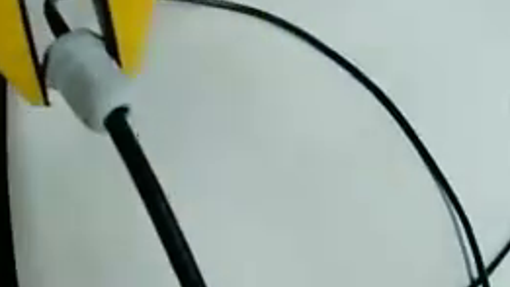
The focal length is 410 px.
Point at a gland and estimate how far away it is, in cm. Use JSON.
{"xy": [83, 73], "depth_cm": 11.2}
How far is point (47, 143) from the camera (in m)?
0.216
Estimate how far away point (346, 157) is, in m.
0.283
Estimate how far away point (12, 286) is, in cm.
18.2
